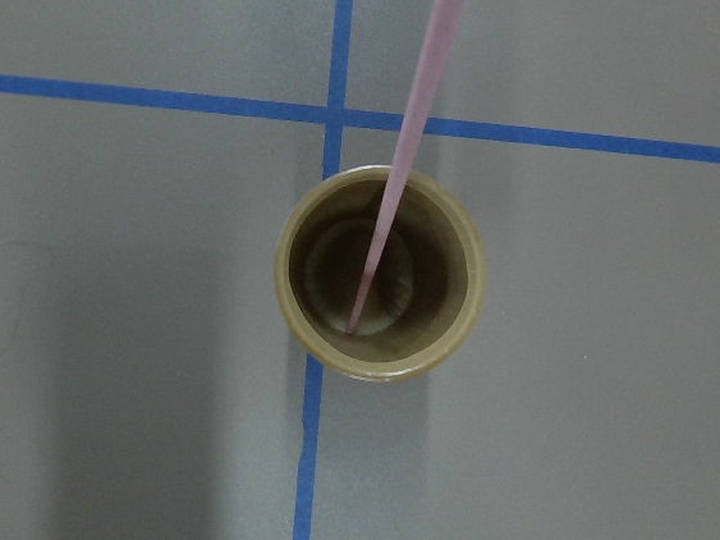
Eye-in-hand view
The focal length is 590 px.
more distant: the pink chopstick seen at 402,156 or the surface at 256,346: the surface at 256,346
the mustard-yellow cup seen at 472,285 distance from lens: 229 millimetres
the surface at 487,509 to the pink chopstick seen at 402,156 straight line: 246 millimetres
the surface at 82,481 depth from viewpoint: 340 millimetres
the surface at 237,381 z-depth: 347 millimetres
viewer distance to the surface at 214,357: 347 millimetres
